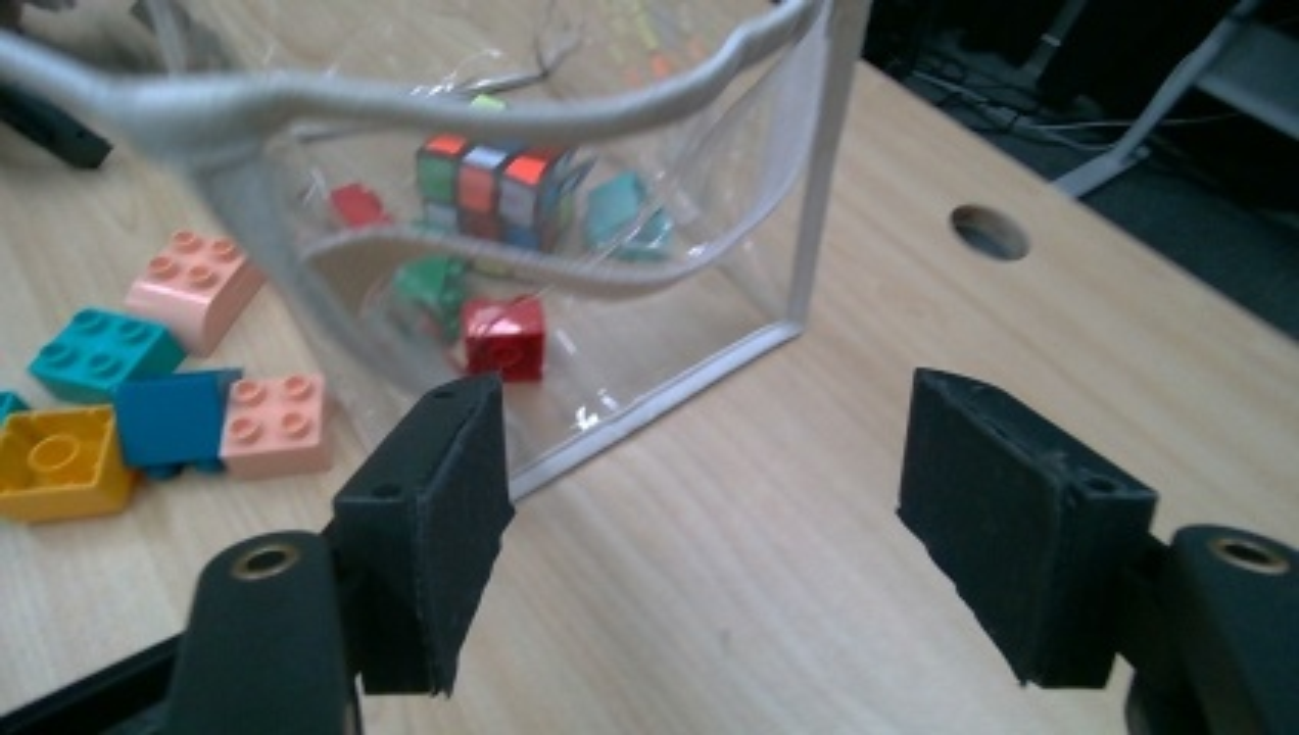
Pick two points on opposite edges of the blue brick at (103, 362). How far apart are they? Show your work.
Real size: about 3.7 cm
Opposite edges: (67, 399), (143, 323)
Size in pixels = sqrt((143 - 67)^2 + (399 - 323)^2) = 107 px
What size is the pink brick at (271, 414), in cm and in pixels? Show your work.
Real size: about 3.4 cm
Opposite edges: (268, 381), (278, 472)
Size in pixels = sqrt((278 - 268)^2 + (472 - 381)^2) = 92 px
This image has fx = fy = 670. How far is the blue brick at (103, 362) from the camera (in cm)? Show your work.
Distance = focal length * real size / size in pixels = 670 * 3.7 / 107 = 23.2 cm
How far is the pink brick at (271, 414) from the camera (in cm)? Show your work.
Distance = focal length * real size / size in pixels = 670 * 3.4 / 92 = 24.8 cm
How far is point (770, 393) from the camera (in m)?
0.301
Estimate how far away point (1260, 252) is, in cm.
156.8
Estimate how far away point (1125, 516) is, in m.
0.065
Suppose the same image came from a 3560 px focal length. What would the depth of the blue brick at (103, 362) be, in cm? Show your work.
Distance = focal length * real size / size in pixels = 3560 * 3.7 / 107 = 123.1 cm
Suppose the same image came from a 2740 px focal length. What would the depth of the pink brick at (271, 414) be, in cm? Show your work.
Distance = focal length * real size / size in pixels = 2740 * 3.4 / 92 = 101.3 cm
